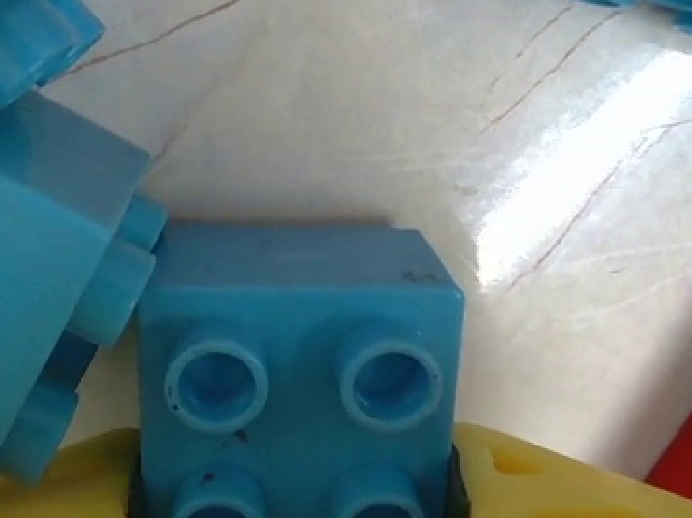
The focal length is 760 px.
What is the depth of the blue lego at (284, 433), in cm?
7.6
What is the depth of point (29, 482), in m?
0.067
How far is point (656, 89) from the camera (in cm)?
9.4
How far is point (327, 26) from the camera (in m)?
0.089
